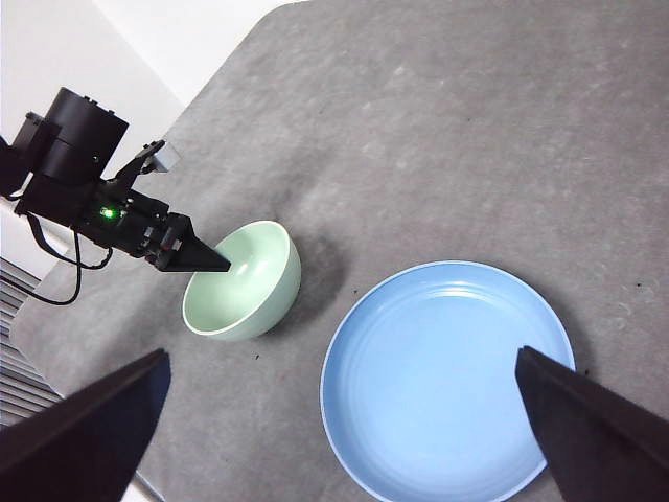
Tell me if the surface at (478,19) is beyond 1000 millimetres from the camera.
No
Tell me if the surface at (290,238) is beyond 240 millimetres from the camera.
Yes
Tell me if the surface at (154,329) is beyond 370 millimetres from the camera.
Yes
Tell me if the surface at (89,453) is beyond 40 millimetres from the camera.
Yes
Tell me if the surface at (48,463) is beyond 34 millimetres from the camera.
Yes
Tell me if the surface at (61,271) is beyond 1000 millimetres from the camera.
No
